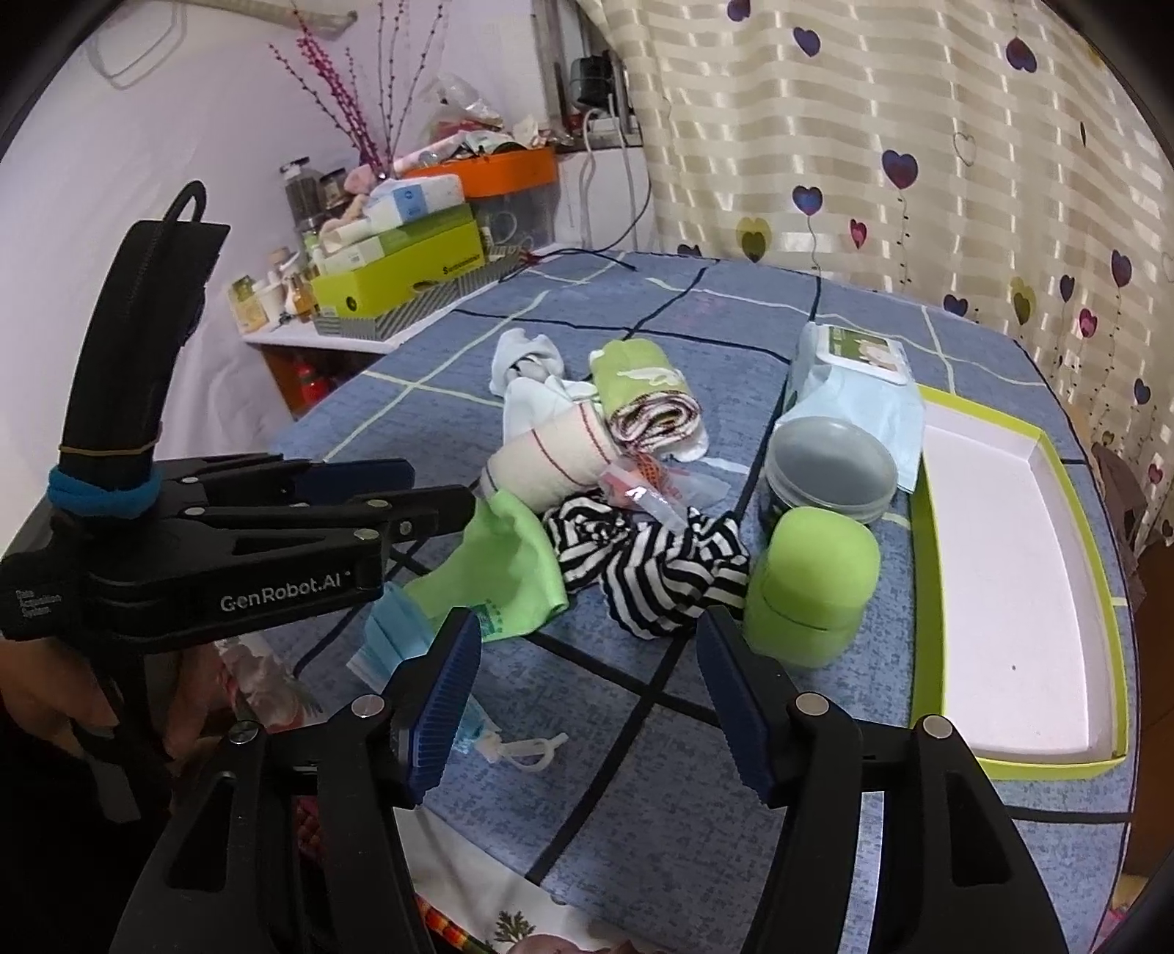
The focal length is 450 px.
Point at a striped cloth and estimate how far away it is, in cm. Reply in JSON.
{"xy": [658, 577], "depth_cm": 19.6}
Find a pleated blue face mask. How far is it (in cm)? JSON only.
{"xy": [397, 630], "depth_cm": 18.6}
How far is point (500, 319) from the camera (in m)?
0.511
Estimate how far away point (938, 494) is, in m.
0.242
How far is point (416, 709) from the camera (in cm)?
7.3
